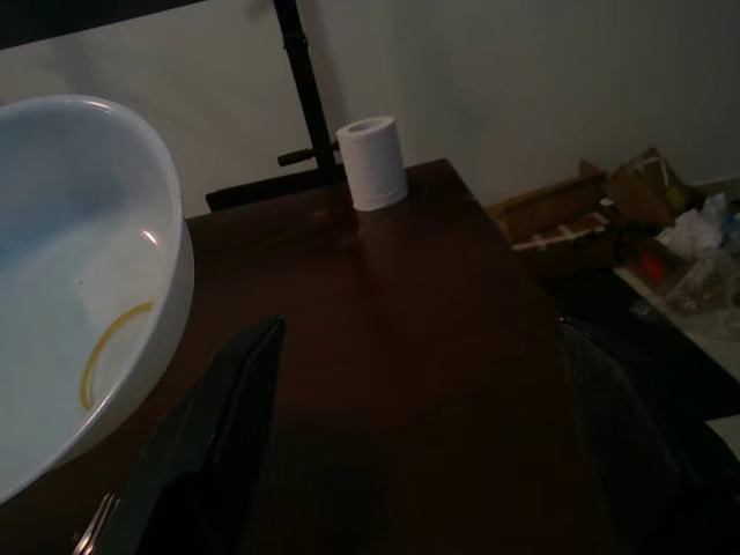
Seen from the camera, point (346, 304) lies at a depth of 0.38 m.
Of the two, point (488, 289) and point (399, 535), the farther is point (488, 289).
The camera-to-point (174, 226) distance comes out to 0.13 m.
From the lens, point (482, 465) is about 0.23 m away.
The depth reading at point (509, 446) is 0.23 m.
